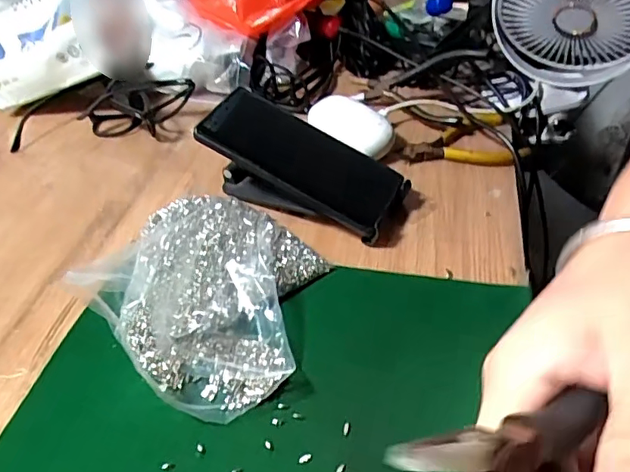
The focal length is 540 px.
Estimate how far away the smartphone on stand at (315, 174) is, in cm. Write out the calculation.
Edge pixels: (213, 109), (393, 214)
Real span: about 17.5 cm
Span in pixels = sqrt((393 - 213)^2 + (214 - 109)^2) = 208 px
Distance = focal length * real span / span in pixels = 540 * 17.5 / 208 = 45.4 cm
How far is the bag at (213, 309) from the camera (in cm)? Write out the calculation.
Edge pixels: (152, 214), (285, 380)
Real span: about 14.9 cm
Span in pixels = sqrt((285 - 152)^2 + (380 - 214)^2) = 213 px
Distance = focal length * real span / span in pixels = 540 * 14.9 / 213 = 37.8 cm
